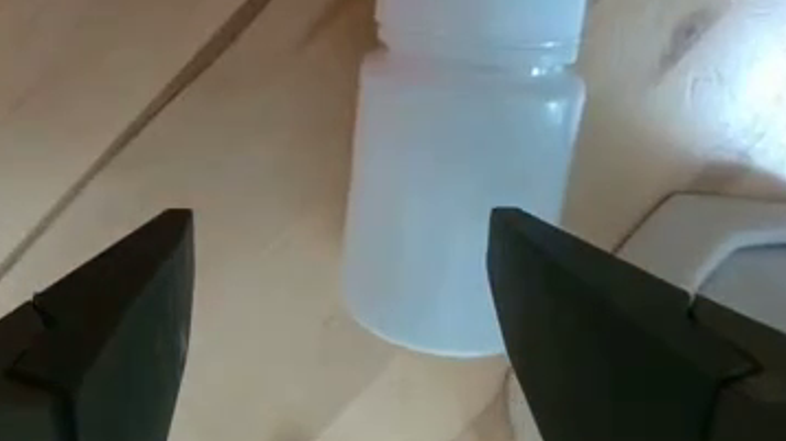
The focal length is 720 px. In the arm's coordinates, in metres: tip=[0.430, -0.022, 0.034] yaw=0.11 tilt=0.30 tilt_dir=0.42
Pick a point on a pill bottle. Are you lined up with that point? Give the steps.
Pill bottle: at (462, 141)
Going straight down, the gripper lands at: (282, 162)
Error right in the picture ≈ 0.021 m
Error up in the picture ≈ 0.013 m
Picture right, in the arm's axes = (cos(yaw), sin(yaw)) = (cos(0.11), sin(0.11)) = (0.994, 0.110)
Picture up, in the arm's axes = (-sin(yaw), cos(yaw)) = (-0.110, 0.994)
Move = error right × picture right + error up × picture up = 0.021 × (0.994, 0.110) + 0.013 × (-0.110, 0.994) = (0.019, 0.015) m
Target = tip + move = (0.430, -0.022) + (0.019, 0.015) = (0.449, -0.007) m
Distance to move = √(0.019² + 0.015²) = 0.024 m
Lined up (within 0.02 m)? 0.024 ≥ 0.02, so no
